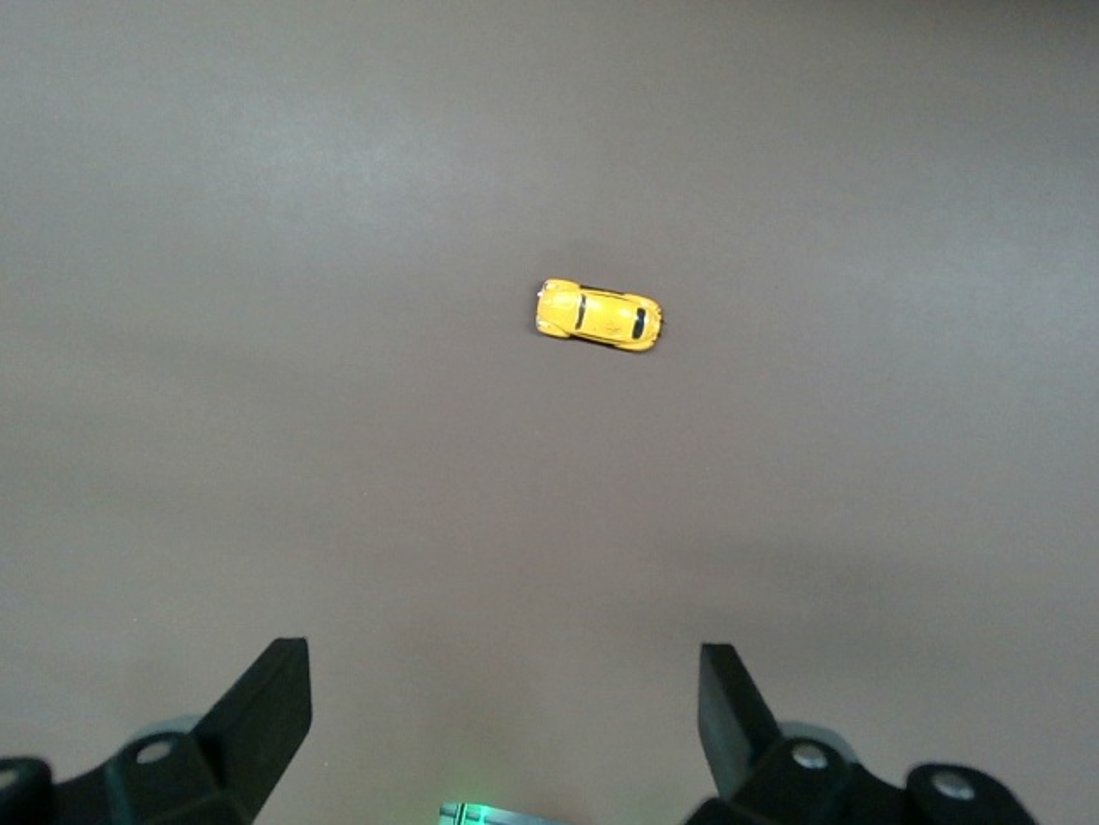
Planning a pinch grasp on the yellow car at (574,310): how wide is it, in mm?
roughly 43 mm
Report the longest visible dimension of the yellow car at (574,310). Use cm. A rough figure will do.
Estimated 11 cm.
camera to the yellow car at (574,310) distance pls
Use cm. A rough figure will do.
The camera is 56 cm from the yellow car at (574,310).
